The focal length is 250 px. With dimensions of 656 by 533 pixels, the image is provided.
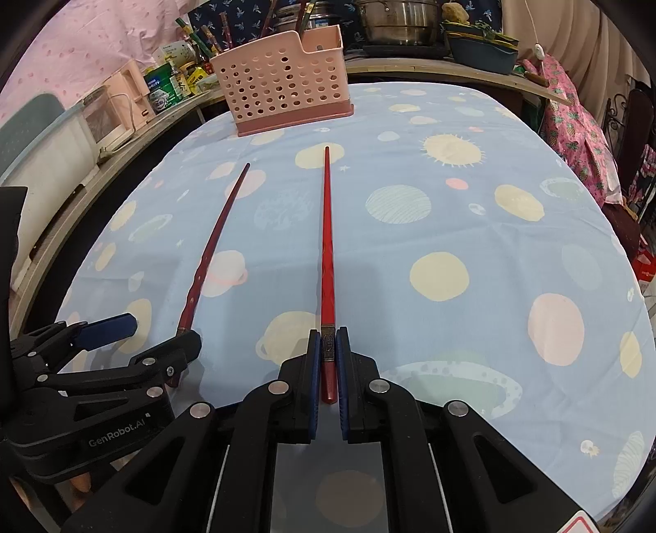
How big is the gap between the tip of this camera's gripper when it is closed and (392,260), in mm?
63

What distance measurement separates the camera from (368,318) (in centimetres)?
13.3

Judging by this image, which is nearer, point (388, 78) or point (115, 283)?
point (115, 283)

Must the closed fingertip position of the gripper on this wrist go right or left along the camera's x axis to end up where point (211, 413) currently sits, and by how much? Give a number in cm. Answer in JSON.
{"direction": "left", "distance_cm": 3.7}

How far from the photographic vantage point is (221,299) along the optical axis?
0.522ft

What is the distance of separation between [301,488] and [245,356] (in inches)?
3.07

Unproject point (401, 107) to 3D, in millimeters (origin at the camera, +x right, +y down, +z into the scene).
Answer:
(105, -248, 305)

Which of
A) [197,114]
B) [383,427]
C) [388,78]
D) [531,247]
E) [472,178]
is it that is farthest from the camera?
[197,114]

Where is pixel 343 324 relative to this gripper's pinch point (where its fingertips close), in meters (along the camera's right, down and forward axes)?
(0.006, -0.011, 0.005)

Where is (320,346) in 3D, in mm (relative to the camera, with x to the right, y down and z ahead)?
(-4, 32, 114)

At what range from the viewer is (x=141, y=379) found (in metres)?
0.079

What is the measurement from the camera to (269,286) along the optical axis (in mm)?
158

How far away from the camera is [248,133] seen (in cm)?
33.9

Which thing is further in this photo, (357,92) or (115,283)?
(357,92)

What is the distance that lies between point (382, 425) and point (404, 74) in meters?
0.690

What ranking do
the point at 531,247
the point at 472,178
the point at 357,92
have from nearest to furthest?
the point at 531,247, the point at 472,178, the point at 357,92

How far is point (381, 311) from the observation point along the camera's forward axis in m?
0.134

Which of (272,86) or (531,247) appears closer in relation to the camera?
(531,247)

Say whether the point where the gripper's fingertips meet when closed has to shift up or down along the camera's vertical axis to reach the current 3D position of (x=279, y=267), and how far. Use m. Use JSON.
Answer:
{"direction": "up", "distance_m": 0.042}

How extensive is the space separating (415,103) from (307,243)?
323mm

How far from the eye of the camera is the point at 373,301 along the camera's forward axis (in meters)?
0.138

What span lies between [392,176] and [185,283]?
191 mm

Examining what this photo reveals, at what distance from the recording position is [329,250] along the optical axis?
0.164 meters

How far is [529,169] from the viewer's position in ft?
0.599

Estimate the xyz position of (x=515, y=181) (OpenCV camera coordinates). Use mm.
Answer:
(170, -87, 175)

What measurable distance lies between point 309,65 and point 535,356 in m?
0.380

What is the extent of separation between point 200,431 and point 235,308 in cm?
10.3
